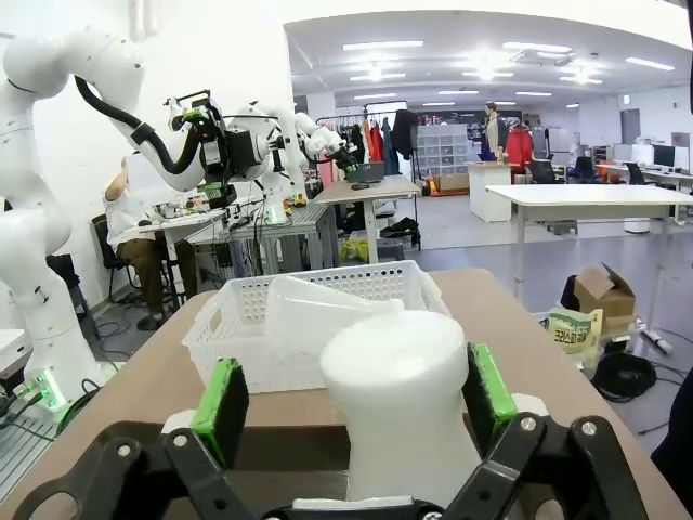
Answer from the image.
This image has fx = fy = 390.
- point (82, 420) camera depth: 0.36m
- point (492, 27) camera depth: 3.65m
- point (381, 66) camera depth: 5.10m
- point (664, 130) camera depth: 4.64m
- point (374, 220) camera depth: 2.21m
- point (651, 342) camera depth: 1.74m
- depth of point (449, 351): 0.12m
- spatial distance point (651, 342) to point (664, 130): 5.29m
